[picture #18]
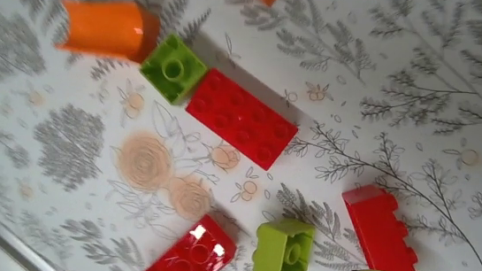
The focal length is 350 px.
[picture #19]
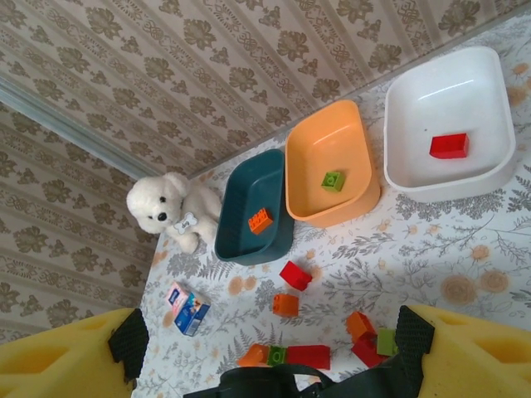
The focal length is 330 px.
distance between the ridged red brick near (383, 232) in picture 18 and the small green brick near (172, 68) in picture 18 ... 15.2 centimeters
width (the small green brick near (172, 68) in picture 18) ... 3.2 centimeters
